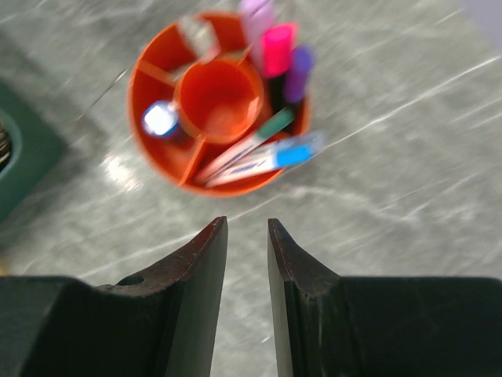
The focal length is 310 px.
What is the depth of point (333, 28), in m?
0.34
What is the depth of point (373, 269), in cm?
37.3
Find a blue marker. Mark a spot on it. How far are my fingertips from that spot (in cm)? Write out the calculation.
Where the fingertips would meet: pixel (245, 225), depth ≈ 14.9 cm
Blue marker: pixel (283, 153), depth ≈ 24.2 cm
Forward = object depth - fingertip depth = 24.2 - 14.9 = 9.3 cm
Right of the fingertips ≈ 2.6 cm
Down from the fingertips ≈ -4.5 cm
Distance = √(forward² + right² + down²) = √(9.3² + 2.6² + (-4.5)²) = 10.7 cm
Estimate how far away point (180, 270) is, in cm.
8.4
